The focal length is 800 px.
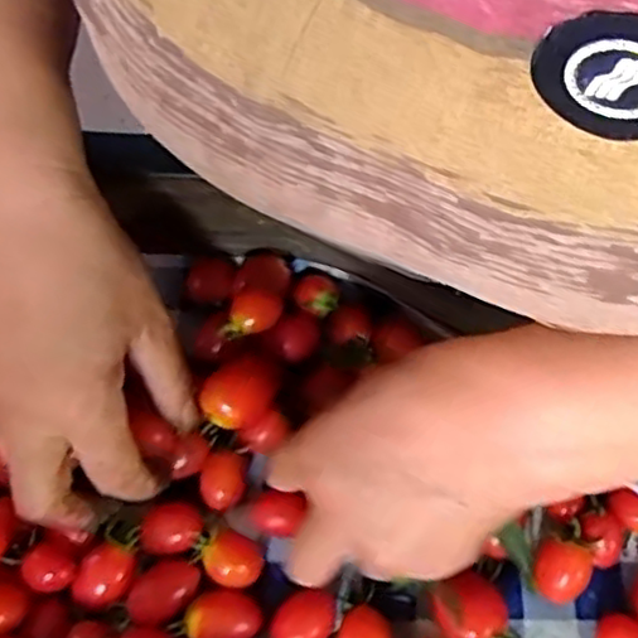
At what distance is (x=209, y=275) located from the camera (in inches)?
16.72

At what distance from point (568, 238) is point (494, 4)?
62 millimetres

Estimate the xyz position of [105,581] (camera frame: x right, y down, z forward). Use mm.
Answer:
(-88, 110, 372)

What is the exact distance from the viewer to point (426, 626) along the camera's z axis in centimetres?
36.6

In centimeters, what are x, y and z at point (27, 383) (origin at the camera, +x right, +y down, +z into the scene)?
(-10.7, 2.2, 32.1)

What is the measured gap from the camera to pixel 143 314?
33.9cm

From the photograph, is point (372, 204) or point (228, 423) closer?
point (372, 204)

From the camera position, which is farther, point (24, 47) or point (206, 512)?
point (206, 512)

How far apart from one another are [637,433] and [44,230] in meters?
0.23

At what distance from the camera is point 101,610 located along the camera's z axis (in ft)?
1.22

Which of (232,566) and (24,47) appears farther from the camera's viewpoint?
(232,566)

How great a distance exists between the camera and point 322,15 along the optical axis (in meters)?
0.19

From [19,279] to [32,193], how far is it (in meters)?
0.03

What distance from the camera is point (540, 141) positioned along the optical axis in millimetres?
179

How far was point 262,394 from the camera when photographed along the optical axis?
37.6 centimetres

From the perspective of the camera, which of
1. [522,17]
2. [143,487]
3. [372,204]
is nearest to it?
[522,17]

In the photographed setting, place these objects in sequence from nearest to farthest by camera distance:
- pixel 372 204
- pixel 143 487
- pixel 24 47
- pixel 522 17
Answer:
pixel 522 17
pixel 372 204
pixel 24 47
pixel 143 487

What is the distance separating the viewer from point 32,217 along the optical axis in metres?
0.32

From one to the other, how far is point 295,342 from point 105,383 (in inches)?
4.26

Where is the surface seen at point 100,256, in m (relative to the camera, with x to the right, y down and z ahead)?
(-0.084, -0.026, 0.325)

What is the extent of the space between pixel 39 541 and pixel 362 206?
23.1 centimetres

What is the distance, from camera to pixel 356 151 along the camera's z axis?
212 millimetres
